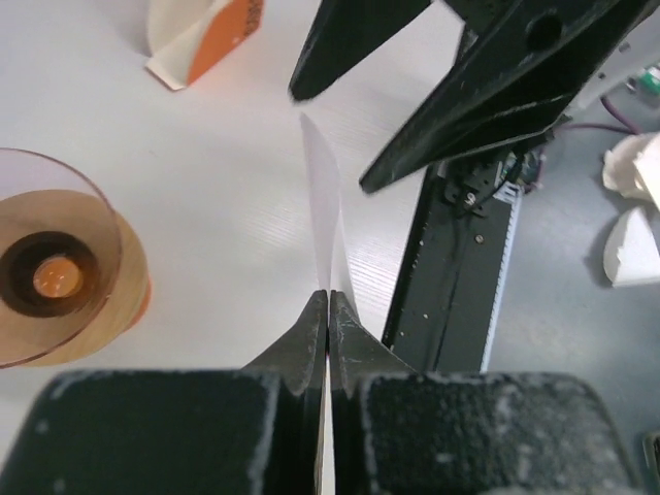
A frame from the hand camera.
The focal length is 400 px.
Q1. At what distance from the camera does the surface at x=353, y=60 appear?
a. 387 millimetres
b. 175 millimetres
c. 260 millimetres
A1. b

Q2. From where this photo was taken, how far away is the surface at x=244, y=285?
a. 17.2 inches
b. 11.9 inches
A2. a

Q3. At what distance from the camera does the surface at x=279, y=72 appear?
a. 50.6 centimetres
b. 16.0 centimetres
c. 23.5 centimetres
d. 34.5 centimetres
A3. a

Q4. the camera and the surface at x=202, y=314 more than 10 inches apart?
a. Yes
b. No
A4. a

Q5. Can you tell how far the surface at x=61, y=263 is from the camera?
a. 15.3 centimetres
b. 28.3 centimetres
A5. b

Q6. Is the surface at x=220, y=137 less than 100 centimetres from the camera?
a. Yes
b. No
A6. a

